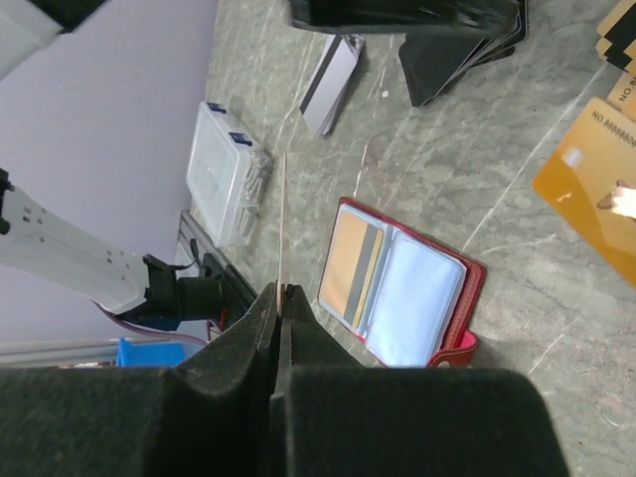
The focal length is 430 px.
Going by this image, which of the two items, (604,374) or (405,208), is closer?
(604,374)

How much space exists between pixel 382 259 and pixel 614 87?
0.18 meters

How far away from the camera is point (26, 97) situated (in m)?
0.66

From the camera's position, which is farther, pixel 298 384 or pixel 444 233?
pixel 444 233

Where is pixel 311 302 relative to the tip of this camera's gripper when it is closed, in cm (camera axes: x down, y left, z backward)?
(4.6, -0.5, -28.5)

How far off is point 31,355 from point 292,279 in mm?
635

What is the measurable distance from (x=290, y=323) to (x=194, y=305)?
51.5 centimetres

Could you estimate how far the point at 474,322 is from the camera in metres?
0.27

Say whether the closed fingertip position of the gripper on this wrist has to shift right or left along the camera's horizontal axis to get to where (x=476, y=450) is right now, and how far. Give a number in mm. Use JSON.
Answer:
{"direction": "right", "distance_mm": 23}

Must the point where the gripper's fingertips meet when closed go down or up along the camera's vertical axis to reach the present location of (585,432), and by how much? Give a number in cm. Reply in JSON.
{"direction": "down", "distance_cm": 7.6}

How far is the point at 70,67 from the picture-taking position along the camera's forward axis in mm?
678

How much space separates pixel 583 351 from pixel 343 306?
188mm

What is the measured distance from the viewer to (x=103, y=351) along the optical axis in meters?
0.85

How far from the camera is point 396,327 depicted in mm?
314

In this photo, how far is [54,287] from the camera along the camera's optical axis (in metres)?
0.79

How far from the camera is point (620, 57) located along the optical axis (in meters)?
0.19

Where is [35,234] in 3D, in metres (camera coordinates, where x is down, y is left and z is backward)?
(-0.004, 0.266, -0.393)

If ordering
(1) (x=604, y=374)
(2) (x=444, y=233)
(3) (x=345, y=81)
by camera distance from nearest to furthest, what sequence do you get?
(1) (x=604, y=374) < (2) (x=444, y=233) < (3) (x=345, y=81)

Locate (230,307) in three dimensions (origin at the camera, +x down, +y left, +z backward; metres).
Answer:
(0.096, 0.123, -0.597)

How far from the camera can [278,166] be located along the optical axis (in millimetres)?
505

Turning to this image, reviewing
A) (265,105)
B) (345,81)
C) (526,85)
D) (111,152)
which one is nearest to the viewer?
(526,85)

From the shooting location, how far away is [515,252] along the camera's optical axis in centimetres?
24.6

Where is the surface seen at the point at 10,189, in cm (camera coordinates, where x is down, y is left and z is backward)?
(-4.6, 28.5, -38.5)

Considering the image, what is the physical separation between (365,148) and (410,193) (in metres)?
0.07

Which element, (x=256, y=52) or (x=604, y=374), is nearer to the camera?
(x=604, y=374)

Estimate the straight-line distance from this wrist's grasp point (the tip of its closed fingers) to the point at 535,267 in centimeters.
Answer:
15.6

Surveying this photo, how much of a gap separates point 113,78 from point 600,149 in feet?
2.42
